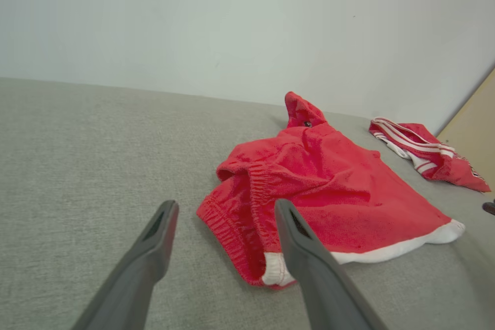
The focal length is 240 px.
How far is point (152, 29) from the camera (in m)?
0.505
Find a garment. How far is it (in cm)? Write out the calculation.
Location: (440, 164)
Endpoints: (418, 171), (441, 142)
Apparent span = √((441 - 418)² + (171 - 142)²) = 37 px
Actual span ≈ 5.5 cm
Distance = focal length × actual span / apparent span = 240 × 5.5 / 37 = 35.7 cm
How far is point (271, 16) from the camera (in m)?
0.559
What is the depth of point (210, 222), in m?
0.169
